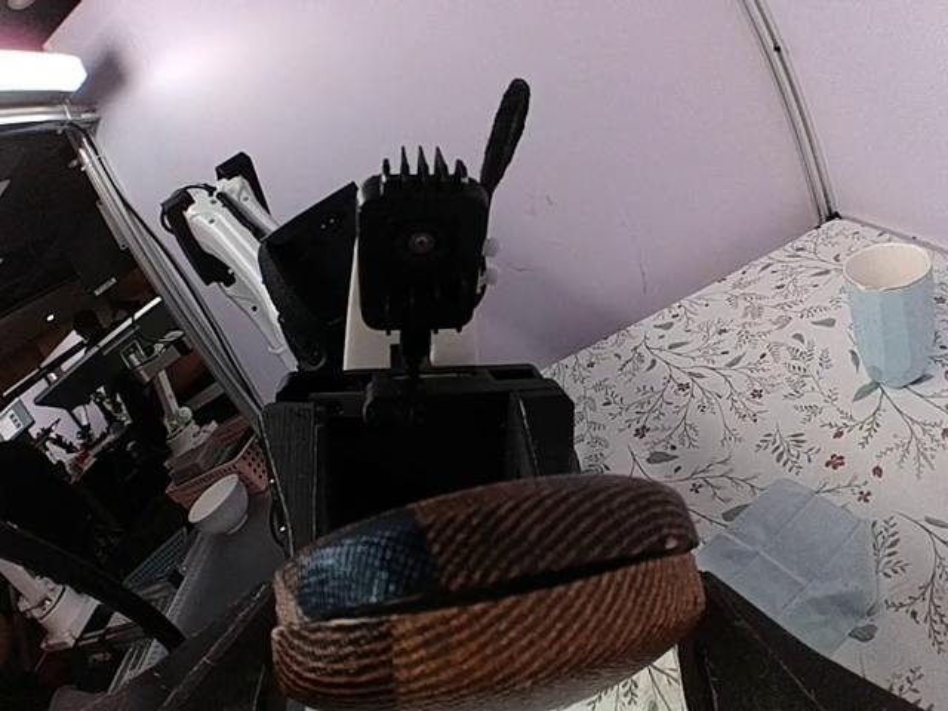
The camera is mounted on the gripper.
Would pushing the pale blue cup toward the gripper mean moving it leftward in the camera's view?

yes

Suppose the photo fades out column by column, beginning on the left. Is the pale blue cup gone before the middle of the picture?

no

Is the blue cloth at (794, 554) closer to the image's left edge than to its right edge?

no

